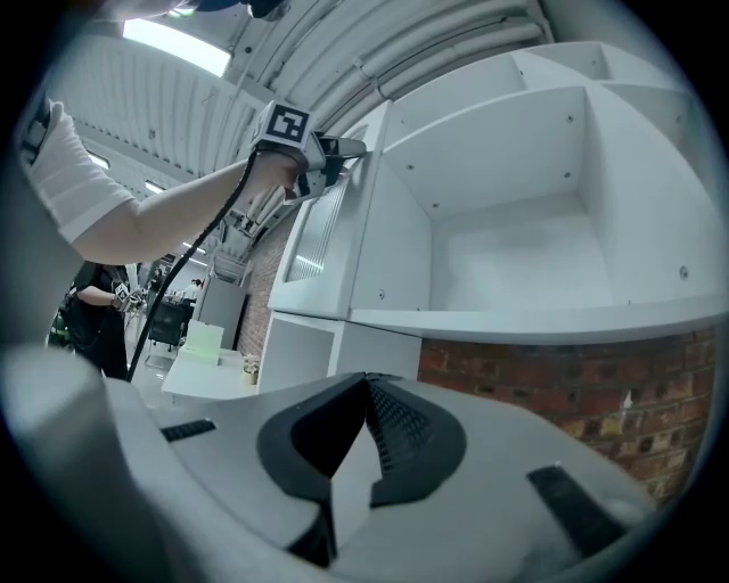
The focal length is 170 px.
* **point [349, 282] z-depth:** 21.3cm
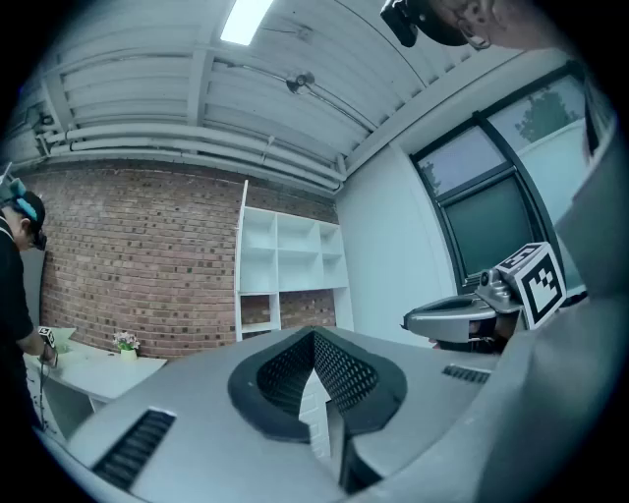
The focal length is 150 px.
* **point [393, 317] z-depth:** 127.4cm
